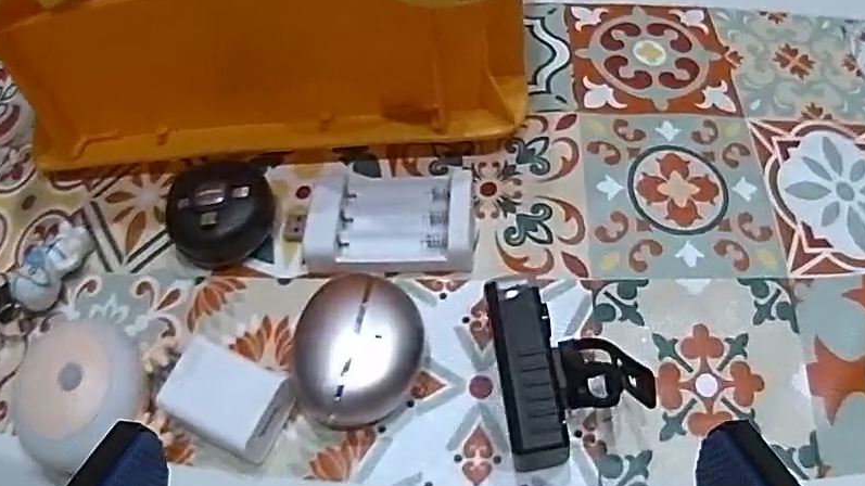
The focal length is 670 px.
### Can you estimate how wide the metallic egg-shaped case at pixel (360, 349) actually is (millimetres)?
Just about 51 mm.

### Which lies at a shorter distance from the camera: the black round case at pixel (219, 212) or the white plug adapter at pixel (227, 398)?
Going with the white plug adapter.

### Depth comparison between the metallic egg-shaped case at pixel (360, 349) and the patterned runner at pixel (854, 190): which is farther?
The patterned runner is further.

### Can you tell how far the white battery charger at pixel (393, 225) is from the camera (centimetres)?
The camera is 30.7 cm from the white battery charger at pixel (393, 225).

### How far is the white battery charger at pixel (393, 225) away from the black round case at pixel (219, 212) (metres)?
roughly 0.081 m

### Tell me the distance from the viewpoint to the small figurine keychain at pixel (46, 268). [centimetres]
Close to 29.9 cm.

